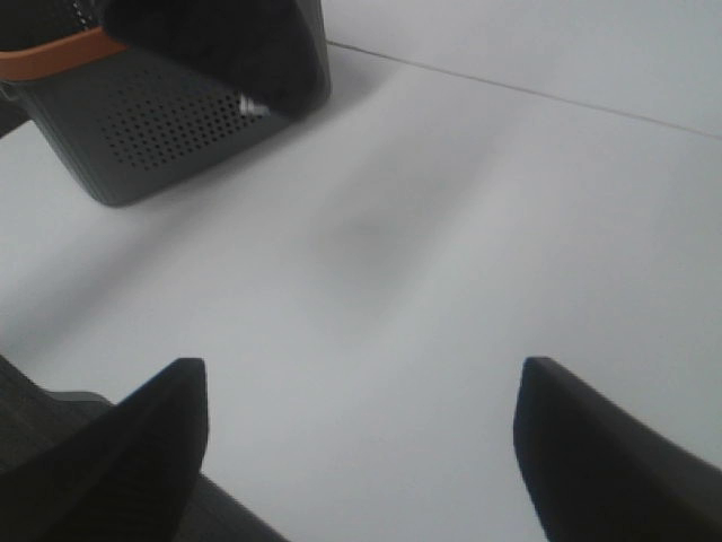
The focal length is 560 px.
Tell me the distance between the camera and the grey basket at <159, 125>. -> 61.5 cm
